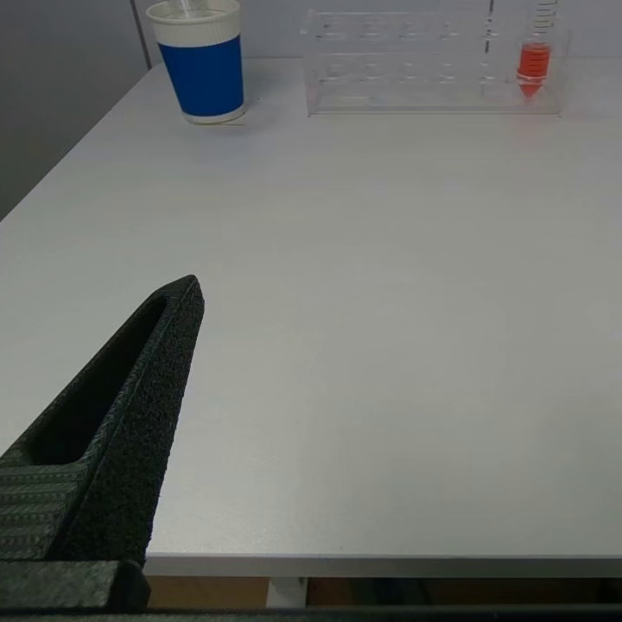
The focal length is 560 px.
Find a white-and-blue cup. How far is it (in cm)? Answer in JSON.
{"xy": [198, 27], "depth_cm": 45.4}
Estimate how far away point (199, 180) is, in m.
0.430
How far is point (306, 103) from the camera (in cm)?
53.9
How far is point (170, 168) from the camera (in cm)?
44.8
